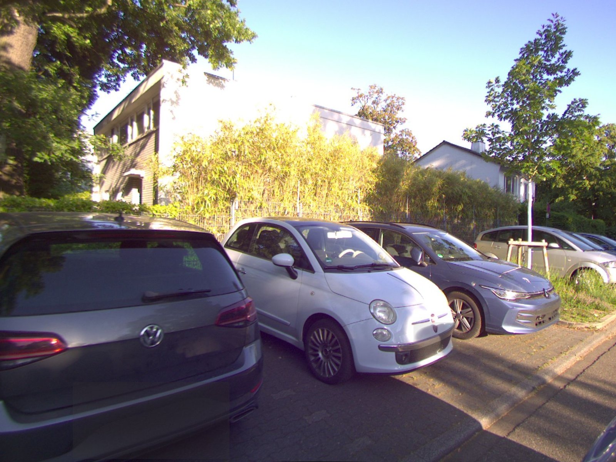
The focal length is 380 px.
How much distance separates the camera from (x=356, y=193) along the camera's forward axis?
40.8 feet

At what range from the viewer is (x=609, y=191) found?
37960 mm

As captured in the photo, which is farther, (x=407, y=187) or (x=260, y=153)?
(x=407, y=187)

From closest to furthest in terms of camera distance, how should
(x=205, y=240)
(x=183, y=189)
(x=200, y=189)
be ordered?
(x=205, y=240)
(x=200, y=189)
(x=183, y=189)

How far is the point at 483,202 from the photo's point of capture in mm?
17786

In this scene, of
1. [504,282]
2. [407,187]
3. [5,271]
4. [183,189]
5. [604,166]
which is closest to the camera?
[5,271]

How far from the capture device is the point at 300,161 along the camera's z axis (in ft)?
32.9

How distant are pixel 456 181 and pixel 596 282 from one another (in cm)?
783

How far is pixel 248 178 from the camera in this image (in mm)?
9659

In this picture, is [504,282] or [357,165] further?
[357,165]

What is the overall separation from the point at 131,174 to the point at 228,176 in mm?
8758

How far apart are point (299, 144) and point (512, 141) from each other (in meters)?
5.20

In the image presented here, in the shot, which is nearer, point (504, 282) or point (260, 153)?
point (504, 282)

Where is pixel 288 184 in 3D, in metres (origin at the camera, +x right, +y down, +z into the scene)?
(-0.52, -1.19, 10.23)

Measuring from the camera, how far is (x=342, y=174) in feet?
36.1

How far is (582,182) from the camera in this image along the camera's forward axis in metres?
35.2

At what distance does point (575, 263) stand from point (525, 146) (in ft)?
10.9

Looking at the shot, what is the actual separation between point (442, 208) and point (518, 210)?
11.4m

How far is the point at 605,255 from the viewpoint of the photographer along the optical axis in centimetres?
883

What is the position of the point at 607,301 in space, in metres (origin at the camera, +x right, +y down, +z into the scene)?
(5.42, 1.22, 6.74)

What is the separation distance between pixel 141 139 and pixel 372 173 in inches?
358

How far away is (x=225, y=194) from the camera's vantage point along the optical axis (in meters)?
8.88

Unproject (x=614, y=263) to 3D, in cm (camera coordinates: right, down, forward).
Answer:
(724, 74, 878)
